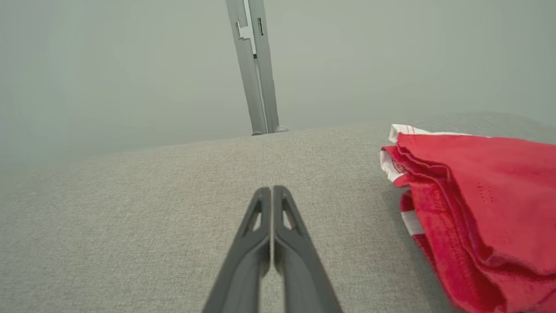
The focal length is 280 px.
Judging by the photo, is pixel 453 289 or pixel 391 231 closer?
pixel 453 289

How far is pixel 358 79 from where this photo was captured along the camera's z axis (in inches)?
26.74

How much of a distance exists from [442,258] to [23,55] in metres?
0.935

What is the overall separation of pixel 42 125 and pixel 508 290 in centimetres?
100.9

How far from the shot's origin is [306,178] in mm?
304

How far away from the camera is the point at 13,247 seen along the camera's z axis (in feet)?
0.858

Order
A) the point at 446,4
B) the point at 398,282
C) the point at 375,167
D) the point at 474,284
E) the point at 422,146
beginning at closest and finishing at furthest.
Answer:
the point at 474,284 < the point at 398,282 < the point at 422,146 < the point at 375,167 < the point at 446,4

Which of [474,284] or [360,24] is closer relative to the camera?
[474,284]

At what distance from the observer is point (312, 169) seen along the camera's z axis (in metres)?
0.318

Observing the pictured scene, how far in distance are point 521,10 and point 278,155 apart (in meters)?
0.636

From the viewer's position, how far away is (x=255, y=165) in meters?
0.340

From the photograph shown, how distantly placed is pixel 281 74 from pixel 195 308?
1.909 feet

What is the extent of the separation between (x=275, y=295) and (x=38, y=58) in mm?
830

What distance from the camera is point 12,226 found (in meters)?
0.295

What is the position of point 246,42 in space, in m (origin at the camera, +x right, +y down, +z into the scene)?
(-0.072, -0.259, 0.642)

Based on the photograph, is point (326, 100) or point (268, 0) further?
point (326, 100)

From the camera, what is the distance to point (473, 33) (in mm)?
621

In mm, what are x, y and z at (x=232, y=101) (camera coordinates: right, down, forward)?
(-116, -139, 706)

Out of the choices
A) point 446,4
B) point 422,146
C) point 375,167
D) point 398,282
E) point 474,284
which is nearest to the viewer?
point 474,284

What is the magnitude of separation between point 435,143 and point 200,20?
0.568m

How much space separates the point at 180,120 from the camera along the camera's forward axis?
733mm

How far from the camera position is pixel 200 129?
74.6 cm

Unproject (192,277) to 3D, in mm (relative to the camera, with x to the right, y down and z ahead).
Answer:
(-67, 95, 209)
